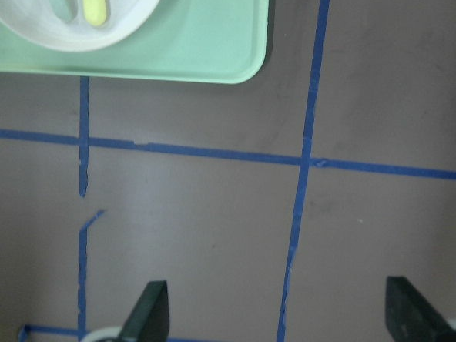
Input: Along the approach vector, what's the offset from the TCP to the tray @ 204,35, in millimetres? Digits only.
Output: 221
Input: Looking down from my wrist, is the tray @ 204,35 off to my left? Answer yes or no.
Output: yes
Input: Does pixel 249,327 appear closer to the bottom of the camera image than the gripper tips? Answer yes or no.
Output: yes
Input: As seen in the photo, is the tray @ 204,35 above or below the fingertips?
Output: above
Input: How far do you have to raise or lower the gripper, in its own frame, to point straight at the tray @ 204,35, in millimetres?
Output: up 160
